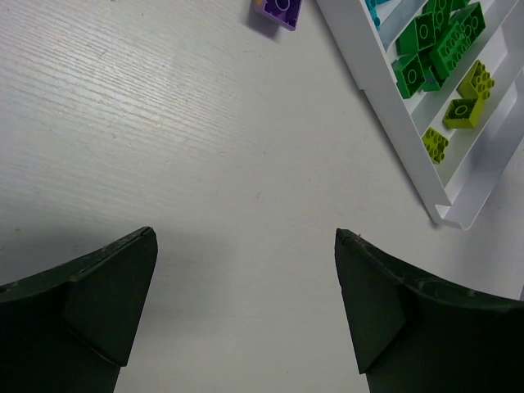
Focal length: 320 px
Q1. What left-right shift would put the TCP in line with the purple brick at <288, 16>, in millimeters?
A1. Right 29 millimeters

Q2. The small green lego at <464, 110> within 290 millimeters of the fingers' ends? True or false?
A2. False

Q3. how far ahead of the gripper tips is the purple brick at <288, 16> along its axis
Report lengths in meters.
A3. About 0.184 meters

